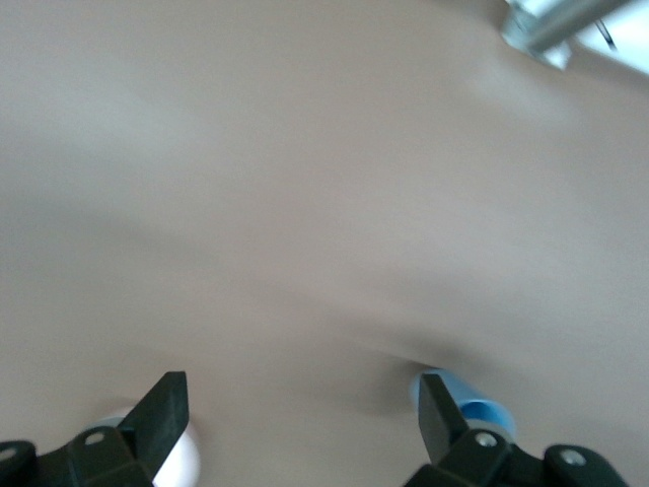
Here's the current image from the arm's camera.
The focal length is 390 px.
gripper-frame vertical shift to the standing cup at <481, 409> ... Down 12 cm
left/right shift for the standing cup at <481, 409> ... Right 17 cm
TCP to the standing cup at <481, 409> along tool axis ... 23 cm
